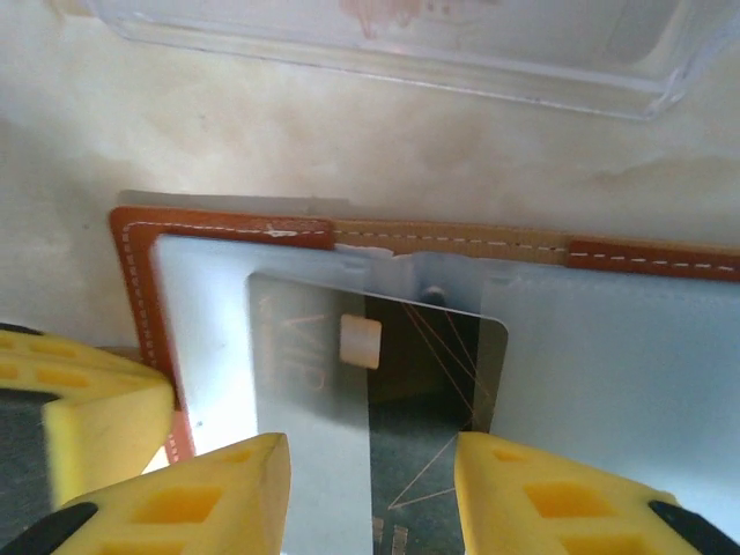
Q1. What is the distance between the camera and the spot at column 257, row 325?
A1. 10.2 centimetres

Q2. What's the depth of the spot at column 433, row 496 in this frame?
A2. 10.6 centimetres

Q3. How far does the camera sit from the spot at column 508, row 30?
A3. 7.3 centimetres

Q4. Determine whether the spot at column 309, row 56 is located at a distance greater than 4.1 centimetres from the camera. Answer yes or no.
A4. Yes

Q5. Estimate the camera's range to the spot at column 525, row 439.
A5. 9.5 centimetres

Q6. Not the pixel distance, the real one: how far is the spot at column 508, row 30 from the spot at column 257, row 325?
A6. 7.5 centimetres

